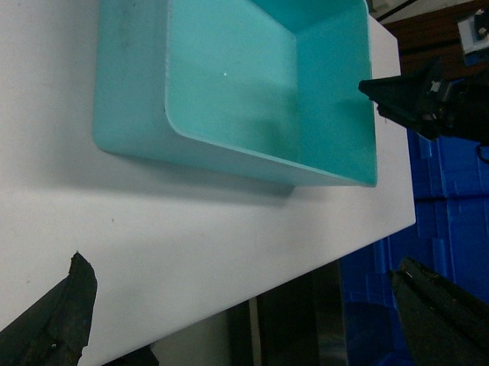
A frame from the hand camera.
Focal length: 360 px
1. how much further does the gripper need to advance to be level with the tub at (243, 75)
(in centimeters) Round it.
34cm
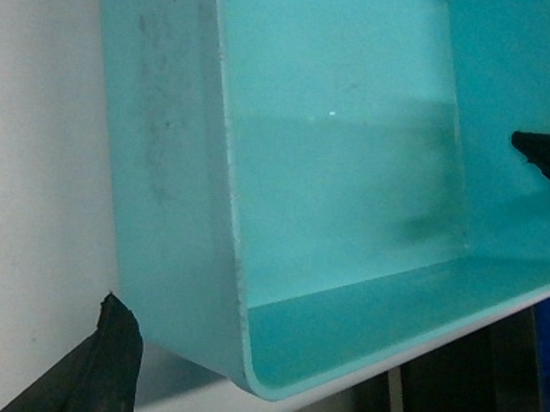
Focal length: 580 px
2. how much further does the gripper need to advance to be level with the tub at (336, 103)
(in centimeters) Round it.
27cm
